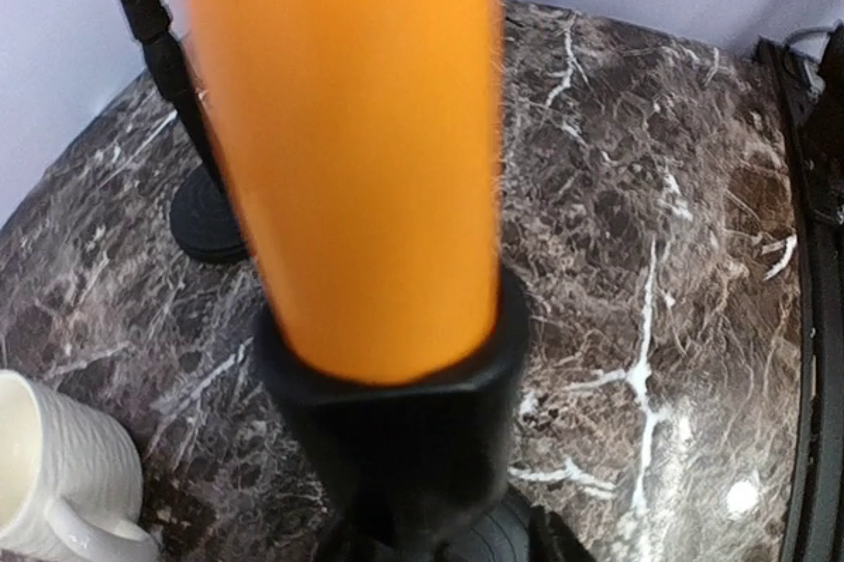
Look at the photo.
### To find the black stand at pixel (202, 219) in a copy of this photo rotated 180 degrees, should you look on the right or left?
Right.

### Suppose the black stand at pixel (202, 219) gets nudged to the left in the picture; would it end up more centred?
No.

